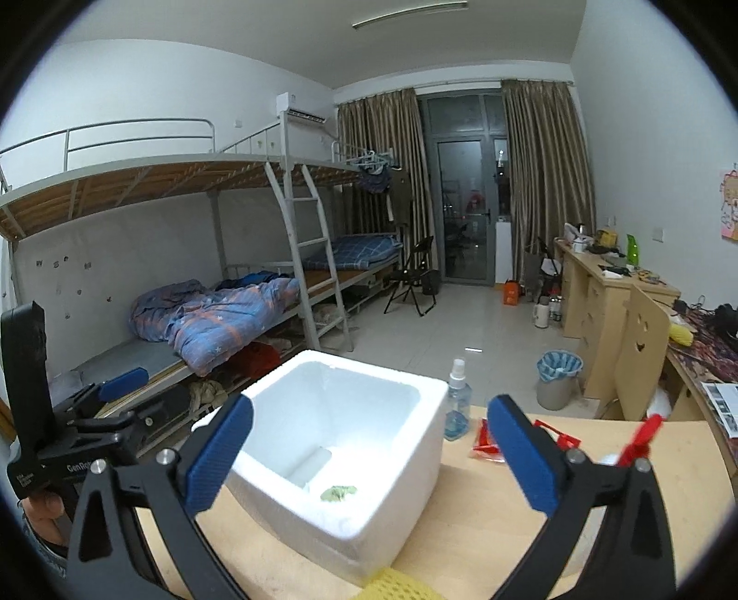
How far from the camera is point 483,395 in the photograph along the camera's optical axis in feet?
5.036

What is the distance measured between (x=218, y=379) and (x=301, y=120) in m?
3.116

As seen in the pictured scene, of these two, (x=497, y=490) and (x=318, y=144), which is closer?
(x=497, y=490)

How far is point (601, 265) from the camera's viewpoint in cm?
137.4

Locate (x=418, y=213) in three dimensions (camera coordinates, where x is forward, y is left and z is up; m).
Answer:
(3.382, -0.619, 1.275)

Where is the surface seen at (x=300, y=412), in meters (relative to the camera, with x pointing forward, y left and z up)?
(0.305, 0.079, -0.112)

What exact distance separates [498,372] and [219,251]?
246.5 centimetres

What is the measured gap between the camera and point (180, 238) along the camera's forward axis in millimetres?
1887

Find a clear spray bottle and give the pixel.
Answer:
[457,406]

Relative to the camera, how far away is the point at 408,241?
3564mm

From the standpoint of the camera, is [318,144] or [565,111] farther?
[318,144]

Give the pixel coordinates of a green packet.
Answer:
(339,493)

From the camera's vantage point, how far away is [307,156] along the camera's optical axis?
10.064 ft

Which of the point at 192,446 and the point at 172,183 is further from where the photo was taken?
the point at 172,183

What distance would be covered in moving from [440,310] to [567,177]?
7.201 ft

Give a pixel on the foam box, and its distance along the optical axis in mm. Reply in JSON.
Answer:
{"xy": [342, 439], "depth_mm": 334}

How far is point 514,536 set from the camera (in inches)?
8.08

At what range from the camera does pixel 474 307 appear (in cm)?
284.0

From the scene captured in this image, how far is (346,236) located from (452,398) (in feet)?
11.365

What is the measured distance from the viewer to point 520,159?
2568 mm
